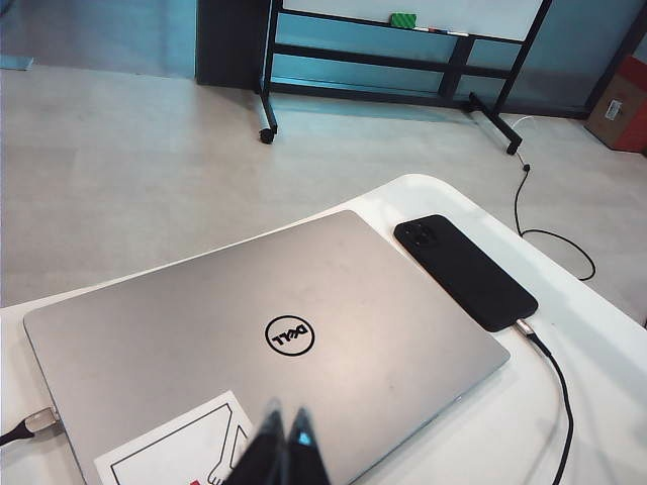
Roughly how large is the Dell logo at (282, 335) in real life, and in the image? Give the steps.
Physical span: about 3.9 cm
Endpoints: (265, 335), (313, 335)
Span in the image = 313 - 265 = 48 px
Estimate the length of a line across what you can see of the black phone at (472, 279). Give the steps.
Physical span: about 15.9 cm
Endpoints: (408, 222), (516, 319)
Span in the image = sqrt((516 - 408)^2 + (319 - 222)^2) = 145 px
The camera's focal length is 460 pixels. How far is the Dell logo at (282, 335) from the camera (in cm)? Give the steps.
Distance from the camera = focal length * physical span / span in the image = 460 * 3.9 / 48 = 37.4 cm
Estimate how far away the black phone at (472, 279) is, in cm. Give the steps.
Distance from the camera = focal length * physical span / span in the image = 460 * 15.9 / 145 = 50.4 cm
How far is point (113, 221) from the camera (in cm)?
141.1
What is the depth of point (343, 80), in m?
2.45
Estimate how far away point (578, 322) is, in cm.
48.5
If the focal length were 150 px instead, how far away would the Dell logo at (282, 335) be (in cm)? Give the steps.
Distance from the camera = focal length * physical span / span in the image = 150 * 3.9 / 48 = 12.2 cm
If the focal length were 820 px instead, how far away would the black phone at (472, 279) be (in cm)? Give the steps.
Distance from the camera = focal length * physical span / span in the image = 820 * 15.9 / 145 = 89.9 cm
